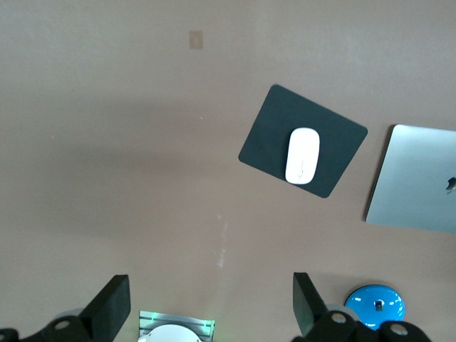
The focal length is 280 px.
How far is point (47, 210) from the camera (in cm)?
61.2
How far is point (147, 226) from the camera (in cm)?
61.5
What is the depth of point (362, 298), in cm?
64.2
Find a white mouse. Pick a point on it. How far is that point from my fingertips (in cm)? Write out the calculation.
Where the fingertips would meet: at (212, 278), depth ≈ 16.4 cm
White mouse: at (304, 139), depth ≈ 52.2 cm
Forward = object depth − fingertip depth = 52.2 − 16.4 = 35.8 cm
Right of the fingertips ≈ 15.1 cm
Down from the fingertips ≈ -12.8 cm
Straight-line distance = √(forward² + right² + down²) = √(35.8² + 15.1² + (-12.8)²) = 40.9 cm
